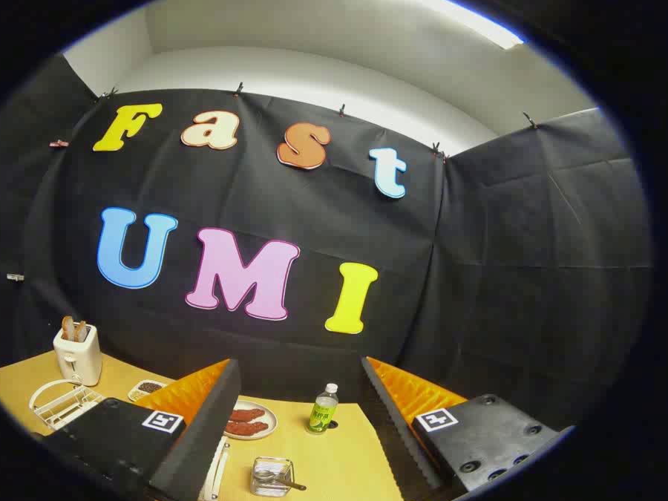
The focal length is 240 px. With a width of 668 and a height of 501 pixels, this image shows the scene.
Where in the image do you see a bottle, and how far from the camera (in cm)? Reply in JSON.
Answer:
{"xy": [323, 410], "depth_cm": 48.0}

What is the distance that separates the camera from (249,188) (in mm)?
766

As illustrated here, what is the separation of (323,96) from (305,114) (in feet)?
0.786

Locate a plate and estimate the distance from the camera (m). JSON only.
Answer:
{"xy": [249, 421], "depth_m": 0.467}

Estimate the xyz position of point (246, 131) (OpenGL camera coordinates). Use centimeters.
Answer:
(-31.0, 51.7, -76.6)

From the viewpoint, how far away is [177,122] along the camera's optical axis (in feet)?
2.190

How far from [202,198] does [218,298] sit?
1.265 ft

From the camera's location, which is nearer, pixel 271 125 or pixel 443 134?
pixel 271 125

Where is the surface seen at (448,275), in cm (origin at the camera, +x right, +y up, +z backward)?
(49.7, -11.6, -96.3)

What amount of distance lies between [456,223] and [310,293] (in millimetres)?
730

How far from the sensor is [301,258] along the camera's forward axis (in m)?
0.820

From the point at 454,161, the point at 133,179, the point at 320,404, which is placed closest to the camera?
the point at 320,404

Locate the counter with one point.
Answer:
(335, 461)

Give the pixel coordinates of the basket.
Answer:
[272, 476]

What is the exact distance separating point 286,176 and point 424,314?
0.833m

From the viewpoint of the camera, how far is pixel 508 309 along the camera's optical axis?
0.687 metres

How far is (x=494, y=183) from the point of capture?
34.03 inches

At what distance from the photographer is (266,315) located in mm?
764

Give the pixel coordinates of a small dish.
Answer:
(147, 389)

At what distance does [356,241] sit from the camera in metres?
0.900

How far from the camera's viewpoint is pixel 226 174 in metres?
0.739

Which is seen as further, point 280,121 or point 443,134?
point 443,134

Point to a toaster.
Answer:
(78, 354)
